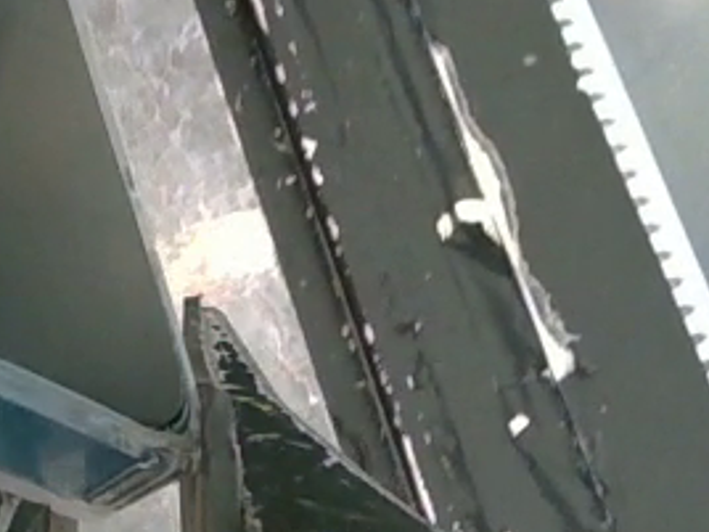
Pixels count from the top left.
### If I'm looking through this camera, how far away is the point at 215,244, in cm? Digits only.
43.2

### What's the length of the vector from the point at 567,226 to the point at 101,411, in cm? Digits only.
36.7

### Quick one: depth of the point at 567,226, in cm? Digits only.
45.2

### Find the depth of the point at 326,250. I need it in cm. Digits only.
44.1

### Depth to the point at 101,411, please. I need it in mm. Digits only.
100

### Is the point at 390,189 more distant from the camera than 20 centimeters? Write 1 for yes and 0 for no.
1

